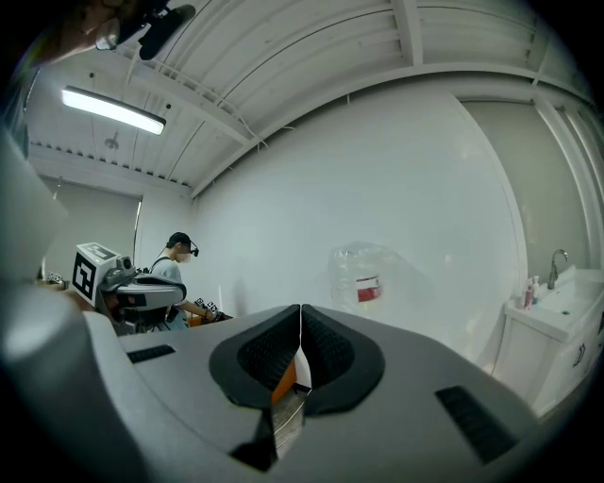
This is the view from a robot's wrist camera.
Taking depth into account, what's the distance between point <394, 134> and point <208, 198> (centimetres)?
280.6 cm

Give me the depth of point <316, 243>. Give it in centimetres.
103.6 cm

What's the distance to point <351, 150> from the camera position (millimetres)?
956 mm

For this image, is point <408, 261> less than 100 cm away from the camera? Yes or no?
Yes

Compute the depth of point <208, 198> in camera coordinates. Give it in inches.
89.3 in

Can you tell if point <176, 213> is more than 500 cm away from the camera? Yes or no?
No

